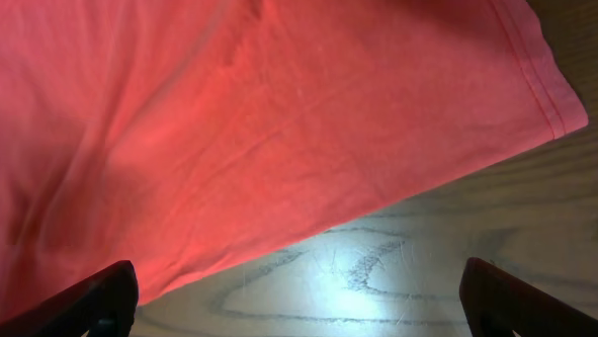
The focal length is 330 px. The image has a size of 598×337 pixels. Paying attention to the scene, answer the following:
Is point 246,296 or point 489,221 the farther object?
point 246,296

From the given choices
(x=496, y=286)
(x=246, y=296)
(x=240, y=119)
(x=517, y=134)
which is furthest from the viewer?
(x=246, y=296)

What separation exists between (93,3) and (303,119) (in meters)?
0.218

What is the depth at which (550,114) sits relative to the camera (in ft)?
0.710

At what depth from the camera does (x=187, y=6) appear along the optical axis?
268 millimetres

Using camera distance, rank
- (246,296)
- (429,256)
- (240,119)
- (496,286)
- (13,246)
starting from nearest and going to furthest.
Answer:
(496,286)
(429,256)
(240,119)
(246,296)
(13,246)

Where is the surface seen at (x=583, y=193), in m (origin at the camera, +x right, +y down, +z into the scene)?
(0.190, 0.017, 0.219)

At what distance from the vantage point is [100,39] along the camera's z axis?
0.292 m

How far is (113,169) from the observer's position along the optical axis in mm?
311

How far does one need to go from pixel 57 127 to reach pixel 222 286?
8.95 inches

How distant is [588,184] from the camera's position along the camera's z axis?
8.56 inches

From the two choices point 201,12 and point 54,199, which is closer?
point 201,12

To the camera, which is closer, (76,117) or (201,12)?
(201,12)

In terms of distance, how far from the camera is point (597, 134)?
0.695 feet

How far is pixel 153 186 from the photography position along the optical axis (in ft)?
1.001

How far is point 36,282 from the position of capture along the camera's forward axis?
1.187 ft

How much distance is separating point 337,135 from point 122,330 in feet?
0.641

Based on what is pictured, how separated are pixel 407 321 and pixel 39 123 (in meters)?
0.392

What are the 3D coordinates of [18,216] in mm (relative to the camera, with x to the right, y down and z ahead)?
(-305, 52, 351)

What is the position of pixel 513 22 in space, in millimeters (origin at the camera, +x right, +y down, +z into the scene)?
(140, -95, 213)

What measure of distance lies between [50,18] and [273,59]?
0.742ft

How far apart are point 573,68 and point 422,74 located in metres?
0.091

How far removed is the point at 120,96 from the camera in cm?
29.7
